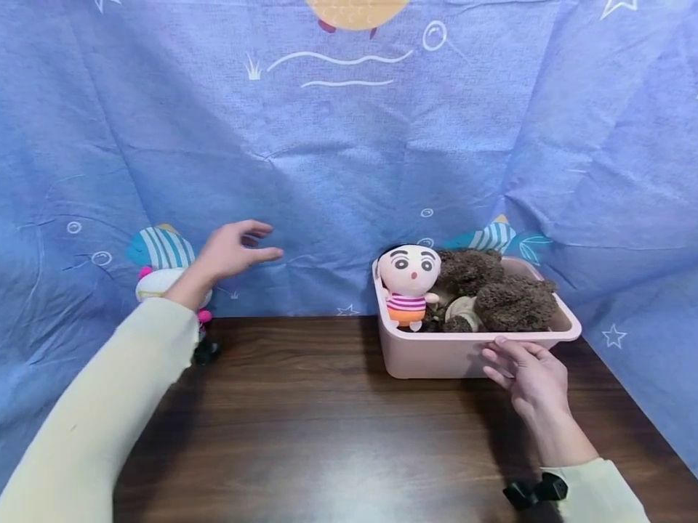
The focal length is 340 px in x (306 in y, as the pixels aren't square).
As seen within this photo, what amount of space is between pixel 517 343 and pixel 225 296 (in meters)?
0.54

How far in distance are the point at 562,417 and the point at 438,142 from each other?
0.43 m

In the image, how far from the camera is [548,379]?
18.11 inches

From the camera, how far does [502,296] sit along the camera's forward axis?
0.52 m

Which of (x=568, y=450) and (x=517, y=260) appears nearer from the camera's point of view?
(x=568, y=450)

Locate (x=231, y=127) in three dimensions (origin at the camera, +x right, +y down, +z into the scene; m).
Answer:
(-0.158, -0.201, 0.449)

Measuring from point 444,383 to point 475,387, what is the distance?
0.186ft

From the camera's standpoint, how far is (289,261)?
654mm

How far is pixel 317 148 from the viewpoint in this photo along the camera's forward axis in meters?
0.51

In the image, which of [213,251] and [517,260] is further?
[517,260]

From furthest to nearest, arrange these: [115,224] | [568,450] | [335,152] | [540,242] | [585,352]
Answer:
[585,352] → [540,242] → [115,224] → [335,152] → [568,450]

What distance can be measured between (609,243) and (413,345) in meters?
0.34

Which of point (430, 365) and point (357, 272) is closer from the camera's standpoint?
point (430, 365)

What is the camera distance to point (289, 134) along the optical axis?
482 millimetres

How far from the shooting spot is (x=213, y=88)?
408 mm

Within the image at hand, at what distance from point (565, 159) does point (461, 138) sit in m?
0.17

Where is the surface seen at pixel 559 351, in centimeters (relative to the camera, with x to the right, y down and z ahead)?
(44.7, 21.3, 74.1)

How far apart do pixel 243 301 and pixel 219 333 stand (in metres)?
0.09

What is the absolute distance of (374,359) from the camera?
0.68 meters

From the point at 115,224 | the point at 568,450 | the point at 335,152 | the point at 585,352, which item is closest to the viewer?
the point at 568,450

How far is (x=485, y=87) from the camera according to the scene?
467mm

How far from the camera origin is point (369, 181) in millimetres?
565

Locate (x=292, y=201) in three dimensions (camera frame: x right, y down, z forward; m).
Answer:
(-0.093, -0.110, 0.549)
